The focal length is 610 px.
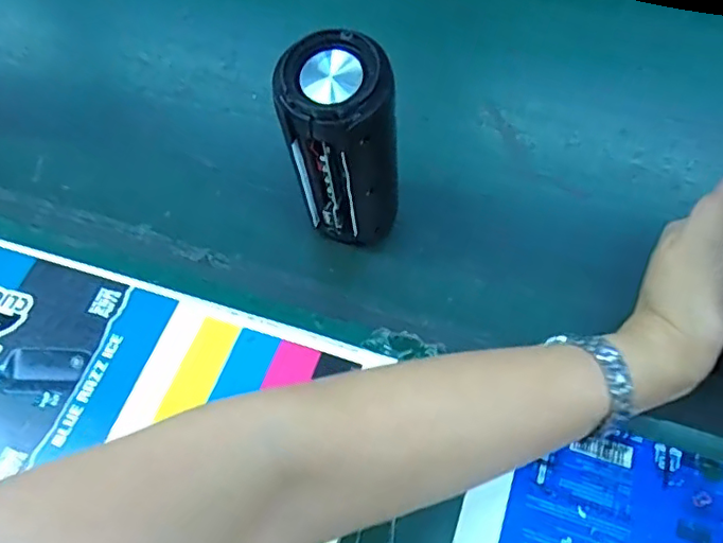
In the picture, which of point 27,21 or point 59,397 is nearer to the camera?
point 59,397

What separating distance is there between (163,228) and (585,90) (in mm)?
343

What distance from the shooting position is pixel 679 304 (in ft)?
1.020

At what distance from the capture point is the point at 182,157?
469 millimetres

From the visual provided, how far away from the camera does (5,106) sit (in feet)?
1.676

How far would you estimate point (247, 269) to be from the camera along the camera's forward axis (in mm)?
422

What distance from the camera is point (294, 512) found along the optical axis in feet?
0.783

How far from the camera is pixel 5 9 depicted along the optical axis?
55.4 centimetres

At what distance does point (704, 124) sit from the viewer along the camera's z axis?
0.446m

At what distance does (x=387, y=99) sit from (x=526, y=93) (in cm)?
21.3

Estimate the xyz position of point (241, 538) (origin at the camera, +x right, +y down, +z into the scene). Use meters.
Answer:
(-0.043, 0.096, 0.218)

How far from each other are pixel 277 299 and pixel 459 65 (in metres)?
0.247

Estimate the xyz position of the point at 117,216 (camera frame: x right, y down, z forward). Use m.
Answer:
(-0.182, -0.041, 0.452)

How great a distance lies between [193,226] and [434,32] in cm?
26.0

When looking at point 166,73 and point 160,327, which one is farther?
point 166,73

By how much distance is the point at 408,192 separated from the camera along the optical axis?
1.446ft

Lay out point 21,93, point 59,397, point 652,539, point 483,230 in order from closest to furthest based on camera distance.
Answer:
point 652,539, point 59,397, point 483,230, point 21,93

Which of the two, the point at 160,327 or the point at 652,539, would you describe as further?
the point at 160,327

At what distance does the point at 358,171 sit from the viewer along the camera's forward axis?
0.345 metres

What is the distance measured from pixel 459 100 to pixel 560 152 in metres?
0.087

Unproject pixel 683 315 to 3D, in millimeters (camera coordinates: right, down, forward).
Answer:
(163, 22, 308)

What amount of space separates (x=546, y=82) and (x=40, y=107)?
1.362ft

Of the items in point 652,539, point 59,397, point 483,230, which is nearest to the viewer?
point 652,539
